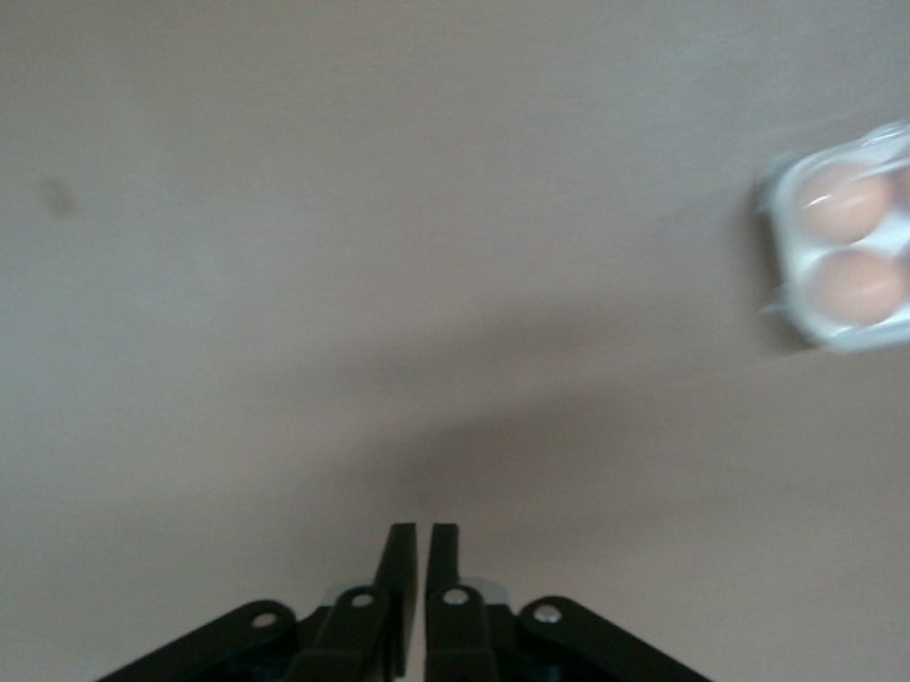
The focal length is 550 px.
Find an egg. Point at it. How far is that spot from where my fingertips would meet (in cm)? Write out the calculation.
Where the fingertips would meet: at (424, 555), depth ≈ 16.4 cm
Egg: at (839, 206), depth ≈ 26.5 cm
Ahead = object depth − fingertip depth = 26.5 − 16.4 = 10.1 cm
Right of the fingertips ≈ 19.5 cm
Down from the fingertips ≈ -13.0 cm
Distance = √(ahead² + right² + down²) = √(10.1² + 19.5² + (-13.0)²) = 25.5 cm
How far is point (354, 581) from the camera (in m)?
0.438
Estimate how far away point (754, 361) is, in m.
0.332
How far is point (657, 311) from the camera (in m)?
0.339
